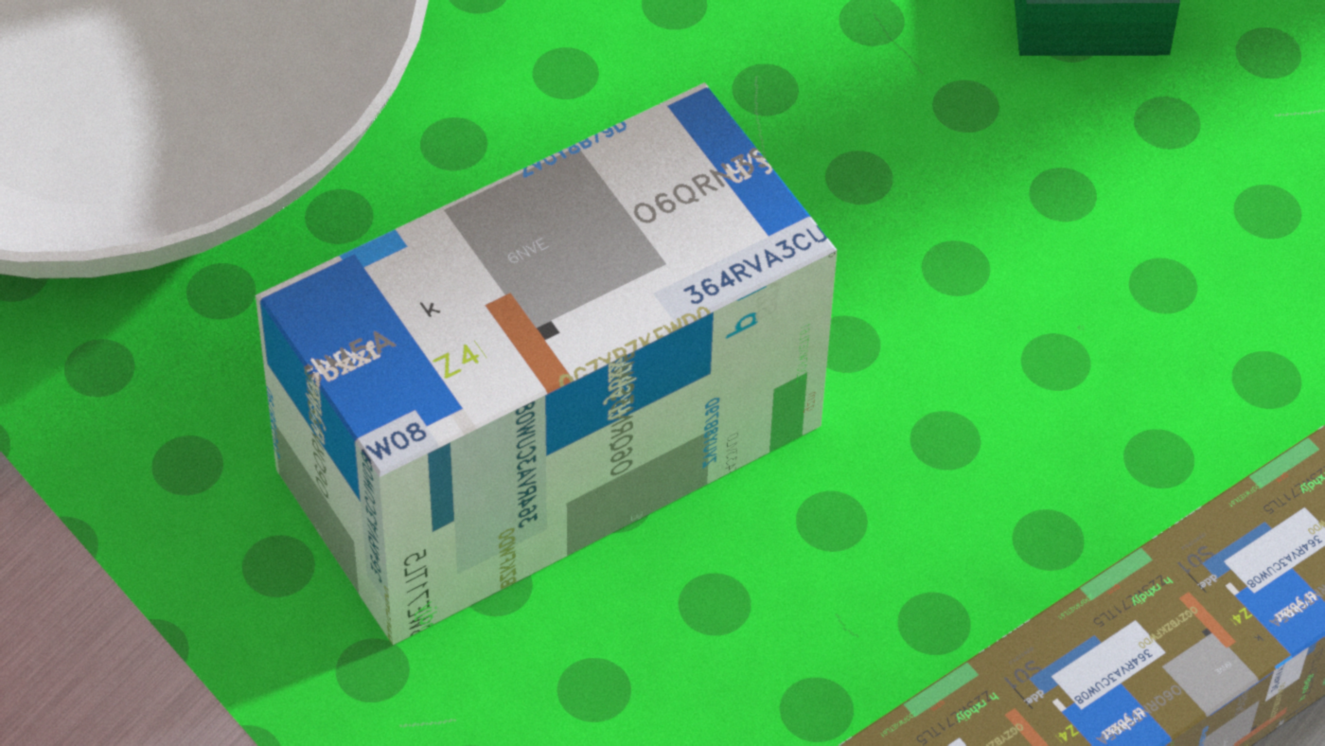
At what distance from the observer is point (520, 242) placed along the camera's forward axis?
37.02 inches

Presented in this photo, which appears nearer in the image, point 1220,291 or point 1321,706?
point 1321,706

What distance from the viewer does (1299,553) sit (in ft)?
3.091

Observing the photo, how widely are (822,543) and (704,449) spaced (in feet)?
0.127

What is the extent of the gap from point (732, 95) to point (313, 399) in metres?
0.192

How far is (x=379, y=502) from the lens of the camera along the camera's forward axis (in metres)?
0.913

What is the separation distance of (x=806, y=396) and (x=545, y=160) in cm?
9.3

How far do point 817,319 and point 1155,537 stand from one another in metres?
0.098

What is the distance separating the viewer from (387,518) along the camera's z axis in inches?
36.17

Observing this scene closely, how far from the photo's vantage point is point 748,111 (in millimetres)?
1063

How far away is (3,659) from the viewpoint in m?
0.963

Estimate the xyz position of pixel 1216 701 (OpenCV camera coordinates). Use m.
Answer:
(0.130, 0.077, 0.919)

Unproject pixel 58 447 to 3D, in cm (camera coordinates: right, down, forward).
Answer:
(-15.4, 1.9, 99.8)

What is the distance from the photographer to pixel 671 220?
94.5 cm

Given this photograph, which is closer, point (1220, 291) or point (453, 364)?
point (453, 364)

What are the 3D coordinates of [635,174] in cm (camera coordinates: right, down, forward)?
(-0.7, -4.8, 95.3)

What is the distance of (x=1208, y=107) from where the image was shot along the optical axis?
3.500ft

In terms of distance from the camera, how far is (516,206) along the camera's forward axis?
3.105 feet

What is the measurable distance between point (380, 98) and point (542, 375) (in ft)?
0.373

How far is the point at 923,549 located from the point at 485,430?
0.435ft
